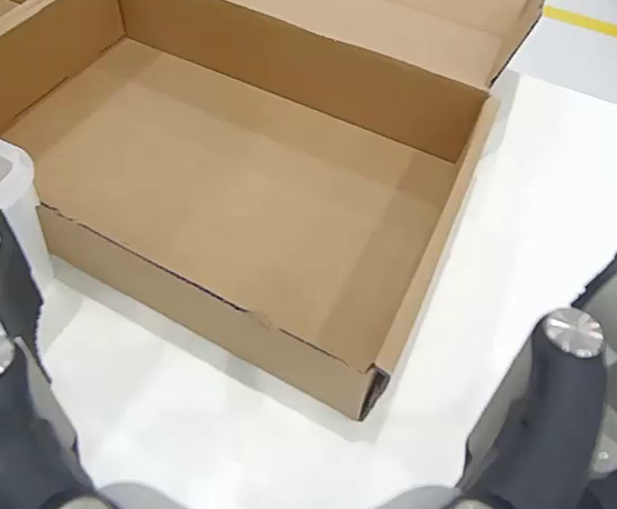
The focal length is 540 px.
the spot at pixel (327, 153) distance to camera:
15.6 inches
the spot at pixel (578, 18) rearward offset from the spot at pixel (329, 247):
54.5 inches
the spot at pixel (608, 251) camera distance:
14.4 inches
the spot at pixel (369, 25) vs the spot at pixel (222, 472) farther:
The spot at pixel (369, 25)
